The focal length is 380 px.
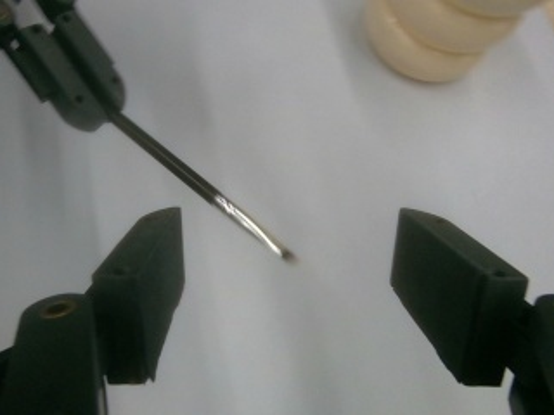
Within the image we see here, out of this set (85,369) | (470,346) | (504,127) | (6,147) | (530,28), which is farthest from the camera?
(530,28)

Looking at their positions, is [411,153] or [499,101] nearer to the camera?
[411,153]

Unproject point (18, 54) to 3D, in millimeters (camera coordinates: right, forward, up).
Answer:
(-91, 126, 54)

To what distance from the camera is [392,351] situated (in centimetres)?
23.4

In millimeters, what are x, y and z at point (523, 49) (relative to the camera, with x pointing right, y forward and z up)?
(223, 354, 144)

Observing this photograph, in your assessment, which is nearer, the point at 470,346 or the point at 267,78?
the point at 470,346

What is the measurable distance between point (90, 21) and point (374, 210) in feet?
0.760

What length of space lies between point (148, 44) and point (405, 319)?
25.0 centimetres

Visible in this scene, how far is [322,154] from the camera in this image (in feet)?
0.863

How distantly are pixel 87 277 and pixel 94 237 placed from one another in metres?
0.022

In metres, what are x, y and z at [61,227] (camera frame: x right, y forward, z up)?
(-0.121, 0.203, -0.011)

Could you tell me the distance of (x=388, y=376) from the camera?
0.752ft

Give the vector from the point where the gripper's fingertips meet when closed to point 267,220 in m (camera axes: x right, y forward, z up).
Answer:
(-0.008, 0.125, -0.002)

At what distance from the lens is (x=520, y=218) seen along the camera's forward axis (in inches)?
11.51

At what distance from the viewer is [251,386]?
206 mm

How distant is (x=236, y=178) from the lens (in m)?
0.241

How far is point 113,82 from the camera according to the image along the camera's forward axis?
14.3 cm

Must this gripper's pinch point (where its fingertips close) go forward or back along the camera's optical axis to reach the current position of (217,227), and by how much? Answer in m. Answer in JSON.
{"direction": "forward", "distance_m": 0.115}

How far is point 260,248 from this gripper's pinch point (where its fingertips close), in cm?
12.1

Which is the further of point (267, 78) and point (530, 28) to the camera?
point (530, 28)

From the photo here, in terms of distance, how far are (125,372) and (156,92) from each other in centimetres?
21.3

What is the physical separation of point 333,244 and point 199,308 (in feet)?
0.305

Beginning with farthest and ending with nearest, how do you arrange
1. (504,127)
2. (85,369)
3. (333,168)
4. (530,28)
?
1. (530,28)
2. (504,127)
3. (333,168)
4. (85,369)

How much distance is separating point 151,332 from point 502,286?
6.6cm

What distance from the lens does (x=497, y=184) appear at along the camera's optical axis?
0.973 ft

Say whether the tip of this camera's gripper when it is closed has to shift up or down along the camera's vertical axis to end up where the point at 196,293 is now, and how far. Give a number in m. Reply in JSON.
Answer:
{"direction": "down", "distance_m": 0.043}

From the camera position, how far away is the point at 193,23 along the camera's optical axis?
10.53 inches
